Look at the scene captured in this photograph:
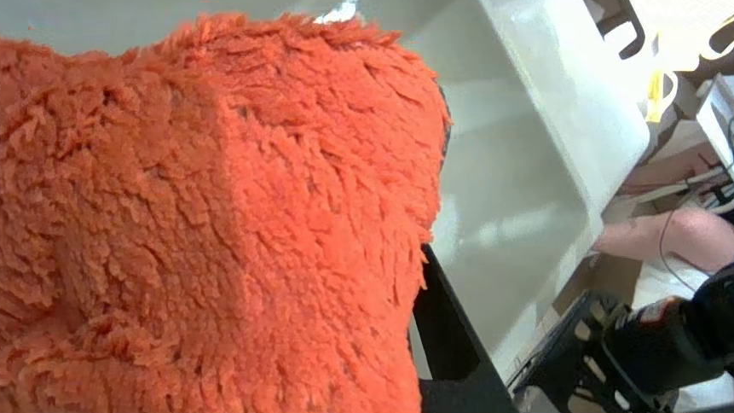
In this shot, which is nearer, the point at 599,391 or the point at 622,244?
the point at 599,391

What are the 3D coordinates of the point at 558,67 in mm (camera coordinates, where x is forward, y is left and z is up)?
(689, -222, 162)

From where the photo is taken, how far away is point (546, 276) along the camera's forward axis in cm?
40.8

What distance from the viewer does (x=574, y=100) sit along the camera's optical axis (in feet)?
2.267

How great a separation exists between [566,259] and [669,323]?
17.3 centimetres

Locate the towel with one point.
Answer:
[164, 261]

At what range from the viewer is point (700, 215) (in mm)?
1423

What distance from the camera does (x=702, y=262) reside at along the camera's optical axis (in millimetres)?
1387

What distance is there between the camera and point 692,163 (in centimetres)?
176.8

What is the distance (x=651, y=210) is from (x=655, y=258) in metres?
0.259

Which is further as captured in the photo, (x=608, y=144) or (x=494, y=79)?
(x=608, y=144)

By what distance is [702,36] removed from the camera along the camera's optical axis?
3.369 ft

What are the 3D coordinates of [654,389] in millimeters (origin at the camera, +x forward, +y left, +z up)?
(543, -267, -173)

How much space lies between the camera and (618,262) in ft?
5.062

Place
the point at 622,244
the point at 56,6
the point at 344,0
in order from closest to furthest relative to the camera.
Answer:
the point at 56,6, the point at 344,0, the point at 622,244

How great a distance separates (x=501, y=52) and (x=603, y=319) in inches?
11.73

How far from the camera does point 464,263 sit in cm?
47.3

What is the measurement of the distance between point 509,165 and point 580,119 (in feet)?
0.709
